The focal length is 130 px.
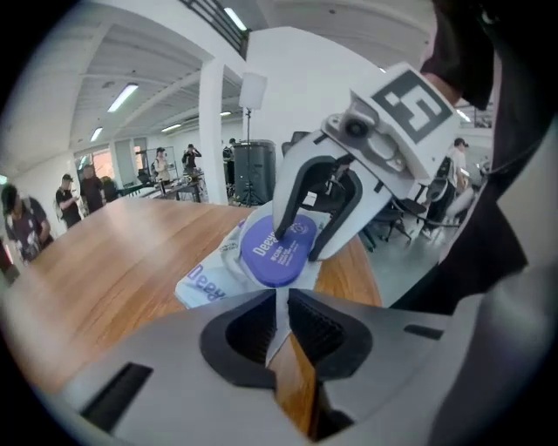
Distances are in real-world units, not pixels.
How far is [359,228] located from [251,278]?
0.329ft

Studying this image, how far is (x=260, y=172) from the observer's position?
1.86 meters

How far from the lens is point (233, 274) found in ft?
0.35

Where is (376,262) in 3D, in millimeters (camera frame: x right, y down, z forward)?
(1080, 454, 1272)

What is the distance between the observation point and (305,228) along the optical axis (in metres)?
0.16

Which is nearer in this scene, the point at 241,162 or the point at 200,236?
the point at 200,236

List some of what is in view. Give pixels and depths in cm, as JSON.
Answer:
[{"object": "round purple plastic lid", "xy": [266, 259], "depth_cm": 12.3}]

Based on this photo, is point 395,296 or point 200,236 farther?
point 395,296

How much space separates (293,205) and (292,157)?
4.4 cm

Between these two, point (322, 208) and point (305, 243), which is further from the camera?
point (322, 208)

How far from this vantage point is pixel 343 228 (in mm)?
105

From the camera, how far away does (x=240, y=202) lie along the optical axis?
2107mm

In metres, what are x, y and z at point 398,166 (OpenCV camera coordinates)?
(0.097, -0.047, 0.083)

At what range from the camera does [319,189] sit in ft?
5.11

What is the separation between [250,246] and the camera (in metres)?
0.13

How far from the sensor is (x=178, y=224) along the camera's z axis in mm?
220

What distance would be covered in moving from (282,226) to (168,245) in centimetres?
18.3

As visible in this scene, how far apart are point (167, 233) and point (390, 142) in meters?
0.32
